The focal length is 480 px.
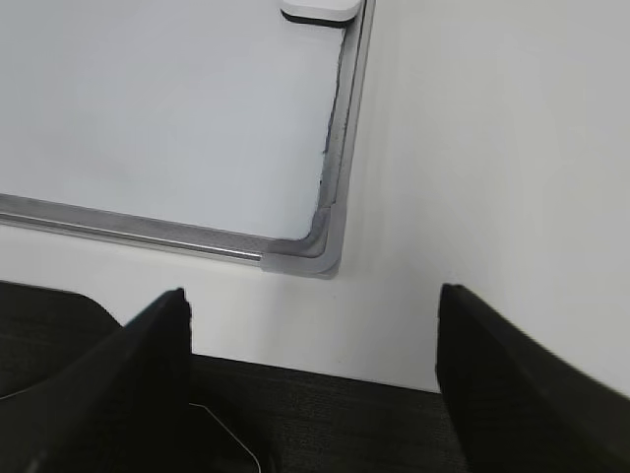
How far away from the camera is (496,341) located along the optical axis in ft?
0.298

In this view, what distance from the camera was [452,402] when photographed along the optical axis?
111 mm

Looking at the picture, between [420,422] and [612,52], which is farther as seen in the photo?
[612,52]

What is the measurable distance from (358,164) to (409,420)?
0.162m

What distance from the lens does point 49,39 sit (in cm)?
34.2

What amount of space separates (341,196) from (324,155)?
3.1 cm

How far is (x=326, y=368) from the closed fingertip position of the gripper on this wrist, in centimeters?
17.6

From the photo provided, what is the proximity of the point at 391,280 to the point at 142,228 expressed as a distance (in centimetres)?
15.8

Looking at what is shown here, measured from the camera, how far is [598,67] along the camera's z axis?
35.0cm

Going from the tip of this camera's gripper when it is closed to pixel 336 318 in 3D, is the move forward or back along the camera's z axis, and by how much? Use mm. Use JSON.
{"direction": "forward", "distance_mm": 172}

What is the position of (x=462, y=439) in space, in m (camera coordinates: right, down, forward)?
(0.031, 0.048, 0.106)

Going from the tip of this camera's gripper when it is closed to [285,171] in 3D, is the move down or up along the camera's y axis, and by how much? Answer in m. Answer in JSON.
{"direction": "up", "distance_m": 0.056}

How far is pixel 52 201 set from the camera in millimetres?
308

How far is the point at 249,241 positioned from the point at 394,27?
7.58 inches

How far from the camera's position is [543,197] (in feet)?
1.045

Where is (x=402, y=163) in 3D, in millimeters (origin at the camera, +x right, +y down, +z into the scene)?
(57, -37, 324)

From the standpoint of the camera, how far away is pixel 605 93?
13.52 inches

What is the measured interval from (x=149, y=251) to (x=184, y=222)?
2.8cm

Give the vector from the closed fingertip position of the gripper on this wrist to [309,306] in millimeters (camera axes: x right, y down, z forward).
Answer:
(-4, 29, 174)

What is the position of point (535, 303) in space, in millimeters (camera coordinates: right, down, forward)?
(133, 52, 298)

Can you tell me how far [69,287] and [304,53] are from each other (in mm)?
216

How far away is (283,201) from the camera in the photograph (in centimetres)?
30.8

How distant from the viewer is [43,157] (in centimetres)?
31.6

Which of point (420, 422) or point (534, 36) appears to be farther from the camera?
point (534, 36)
